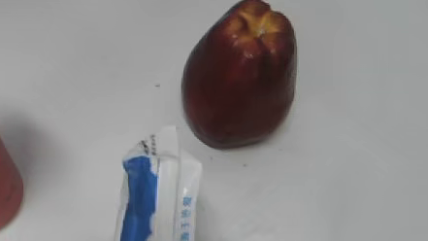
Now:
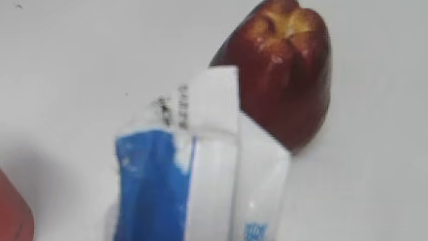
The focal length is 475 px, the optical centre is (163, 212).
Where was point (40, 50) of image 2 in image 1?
[36, 27]
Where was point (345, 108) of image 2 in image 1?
[312, 105]
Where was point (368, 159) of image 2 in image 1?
[327, 152]
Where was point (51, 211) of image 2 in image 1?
[40, 178]
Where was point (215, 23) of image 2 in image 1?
[201, 17]
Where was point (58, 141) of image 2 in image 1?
[50, 114]
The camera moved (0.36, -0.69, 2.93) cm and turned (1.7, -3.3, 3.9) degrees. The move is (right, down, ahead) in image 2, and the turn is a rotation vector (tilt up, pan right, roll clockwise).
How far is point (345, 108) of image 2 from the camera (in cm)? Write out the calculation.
In image 1: (312, 105)
Lens distortion: small
Corrected for the turn = (312, 105) rotated by (-1.7, 3.3, -3.9) degrees = (334, 107)
Disparity in x = 334 − 345 = -11 px
Pixels from centre = 334 − 163 = 171 px
Depth = (focal length × move right − pixels from centre × move ahead) / disparity = (475 × 0.36 − 171 × 2.93) / (-11) = (171 − 501.03) / (-11) = -330.03 / (-11) = 30.0 cm
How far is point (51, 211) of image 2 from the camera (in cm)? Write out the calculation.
In image 1: (40, 178)
Lens distortion: small
Corrected for the turn = (40, 178) rotated by (-1.7, 3.3, -3.9) degrees = (67, 200)
Disparity in x = 67 − 51 = 16 px
Pixels from centre = 67 − 163 = -96 px
Depth = (focal length × move right − pixels from centre × move ahead) / disparity = (475 × 0.36 − (-96) × 2.93) / 16 = (171 − (-281.28)) / 16 = 452.28 / 16 = 28.3 cm
